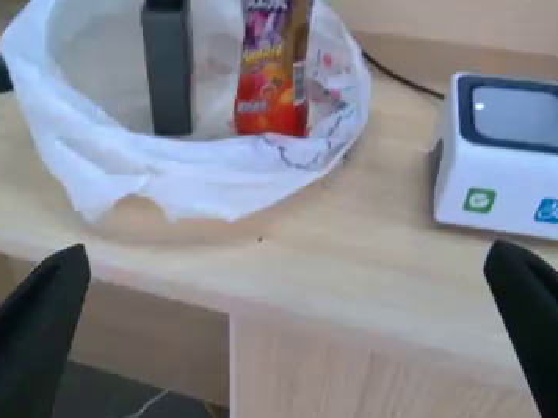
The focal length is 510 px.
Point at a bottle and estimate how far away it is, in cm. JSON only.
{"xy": [271, 99], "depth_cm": 40.2}
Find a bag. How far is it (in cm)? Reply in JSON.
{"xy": [215, 172], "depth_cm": 34.8}
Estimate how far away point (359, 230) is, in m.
0.348
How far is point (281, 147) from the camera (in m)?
0.377
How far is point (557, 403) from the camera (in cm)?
9.5
